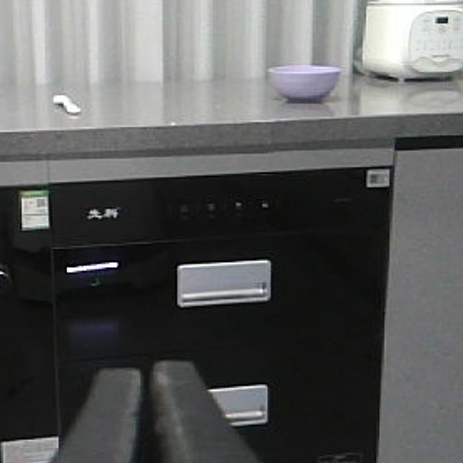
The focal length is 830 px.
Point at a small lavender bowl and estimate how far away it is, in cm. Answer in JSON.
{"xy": [305, 81], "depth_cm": 149.7}
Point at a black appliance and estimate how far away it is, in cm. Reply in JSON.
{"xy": [246, 276], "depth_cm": 141.8}
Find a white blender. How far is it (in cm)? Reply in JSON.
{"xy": [417, 29], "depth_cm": 177.7}
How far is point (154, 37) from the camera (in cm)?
191.1
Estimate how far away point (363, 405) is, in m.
1.526
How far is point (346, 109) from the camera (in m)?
1.438
